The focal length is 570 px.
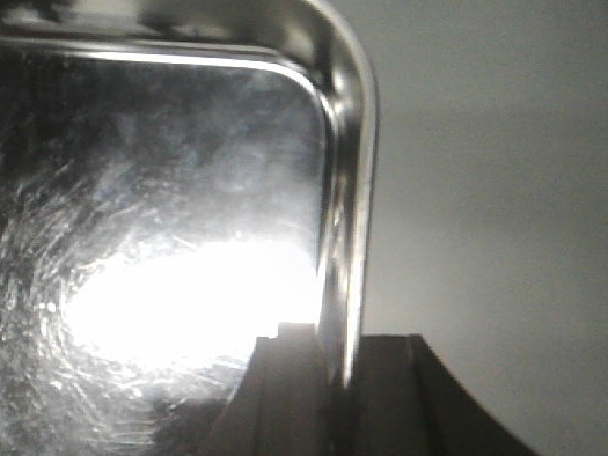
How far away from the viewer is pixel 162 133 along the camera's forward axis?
152mm

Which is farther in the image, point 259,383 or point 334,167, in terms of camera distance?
point 334,167

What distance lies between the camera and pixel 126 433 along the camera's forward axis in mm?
140

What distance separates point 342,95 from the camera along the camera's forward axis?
15.0 centimetres

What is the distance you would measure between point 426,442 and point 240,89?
103 millimetres

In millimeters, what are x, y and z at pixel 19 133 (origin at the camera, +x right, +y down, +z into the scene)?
(-74, -25, 154)

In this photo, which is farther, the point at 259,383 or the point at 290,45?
the point at 290,45

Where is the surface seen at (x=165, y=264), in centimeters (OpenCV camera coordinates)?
(-3.5, 0.9, 14.7)

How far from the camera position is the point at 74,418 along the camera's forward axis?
0.465 feet

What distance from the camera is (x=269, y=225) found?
147 mm

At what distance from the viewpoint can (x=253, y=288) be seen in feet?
0.475

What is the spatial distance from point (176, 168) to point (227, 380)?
55 mm

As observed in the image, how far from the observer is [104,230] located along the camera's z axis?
0.149 meters

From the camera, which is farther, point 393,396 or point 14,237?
point 14,237

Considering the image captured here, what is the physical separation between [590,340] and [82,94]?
1048mm

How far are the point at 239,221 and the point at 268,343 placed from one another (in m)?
0.048

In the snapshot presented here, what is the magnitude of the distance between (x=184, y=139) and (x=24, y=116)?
0.043 metres

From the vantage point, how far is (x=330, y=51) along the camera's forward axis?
14.5cm

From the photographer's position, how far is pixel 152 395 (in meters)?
0.141

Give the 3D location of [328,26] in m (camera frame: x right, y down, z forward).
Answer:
(0.006, -0.049, 0.139)

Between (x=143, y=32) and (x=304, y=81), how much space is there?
0.044m
